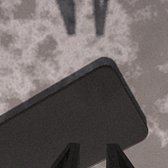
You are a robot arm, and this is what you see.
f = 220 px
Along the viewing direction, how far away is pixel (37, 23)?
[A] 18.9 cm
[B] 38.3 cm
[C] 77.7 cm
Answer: [A] 18.9 cm
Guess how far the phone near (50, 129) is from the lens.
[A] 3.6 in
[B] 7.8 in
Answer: [B] 7.8 in
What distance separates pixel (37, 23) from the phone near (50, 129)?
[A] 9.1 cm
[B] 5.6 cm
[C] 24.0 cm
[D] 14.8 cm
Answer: [A] 9.1 cm
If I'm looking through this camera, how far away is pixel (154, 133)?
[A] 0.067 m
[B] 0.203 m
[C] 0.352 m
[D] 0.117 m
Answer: [B] 0.203 m
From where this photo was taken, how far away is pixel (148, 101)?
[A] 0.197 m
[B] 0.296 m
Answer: [A] 0.197 m
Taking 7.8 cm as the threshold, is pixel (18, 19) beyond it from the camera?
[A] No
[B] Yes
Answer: [B] Yes
